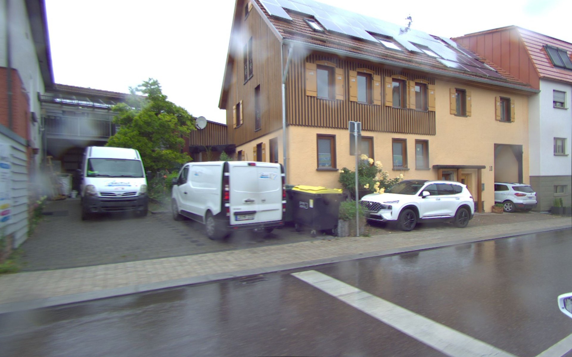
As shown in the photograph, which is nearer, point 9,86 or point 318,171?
point 9,86

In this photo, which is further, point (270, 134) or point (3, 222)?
point (270, 134)

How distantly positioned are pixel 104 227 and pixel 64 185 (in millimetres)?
9323

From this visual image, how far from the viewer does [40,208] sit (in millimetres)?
9575

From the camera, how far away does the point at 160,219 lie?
9.58 m

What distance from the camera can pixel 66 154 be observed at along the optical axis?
1783 cm

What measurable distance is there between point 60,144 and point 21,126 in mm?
10914

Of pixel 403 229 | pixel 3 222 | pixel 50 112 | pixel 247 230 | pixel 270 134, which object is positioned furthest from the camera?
pixel 50 112

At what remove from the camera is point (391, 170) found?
44.0 ft

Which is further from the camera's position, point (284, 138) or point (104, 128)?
point (104, 128)

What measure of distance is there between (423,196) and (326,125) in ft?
14.8

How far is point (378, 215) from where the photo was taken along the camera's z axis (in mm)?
9754

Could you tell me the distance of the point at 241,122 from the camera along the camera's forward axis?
16.3m

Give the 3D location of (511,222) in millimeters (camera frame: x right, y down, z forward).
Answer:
(9084, 1652, 11945)

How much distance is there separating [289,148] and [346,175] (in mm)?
2406

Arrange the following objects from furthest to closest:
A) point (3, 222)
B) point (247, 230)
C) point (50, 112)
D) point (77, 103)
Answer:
1. point (50, 112)
2. point (77, 103)
3. point (247, 230)
4. point (3, 222)

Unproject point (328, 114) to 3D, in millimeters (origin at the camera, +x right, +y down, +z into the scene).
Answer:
(1617, -2573, 11809)

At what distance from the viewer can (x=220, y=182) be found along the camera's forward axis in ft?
22.9

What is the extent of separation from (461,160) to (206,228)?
1408 cm

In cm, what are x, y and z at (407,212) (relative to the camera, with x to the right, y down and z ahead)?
(402, 102, 984)

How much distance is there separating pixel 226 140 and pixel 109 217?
34.3ft

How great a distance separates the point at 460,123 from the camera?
15.6m

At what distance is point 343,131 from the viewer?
40.2ft
